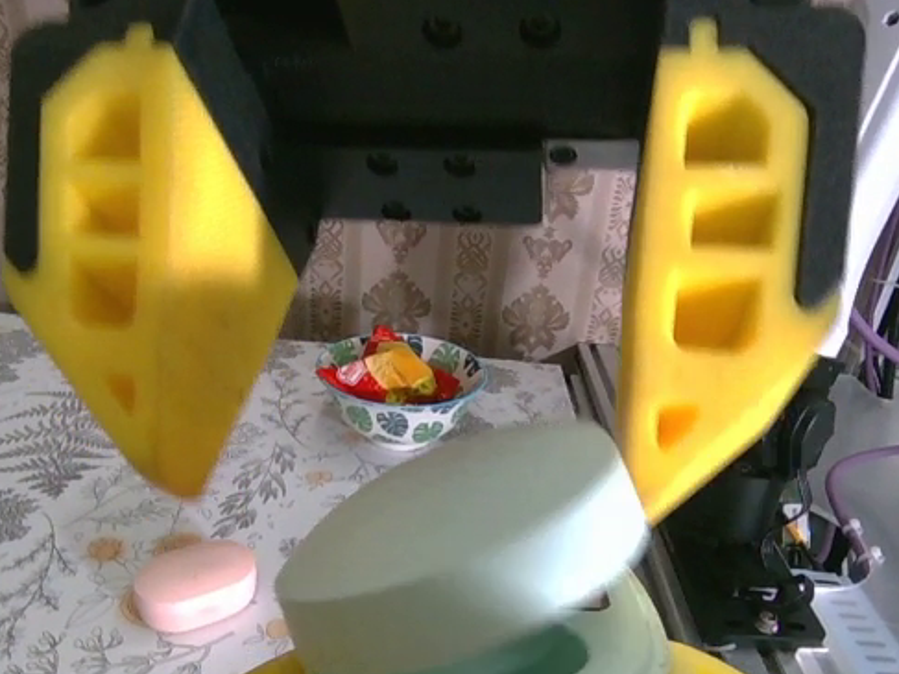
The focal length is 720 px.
How wide must the gripper open to fit around the pink case seen at (192, 586)? Roughly is fine.
=> Around 40 mm.
Tell me how far into the scene the pink case seen at (192, 586) sits, measured from the camera. Roughly is fine.
=> Around 352 mm.
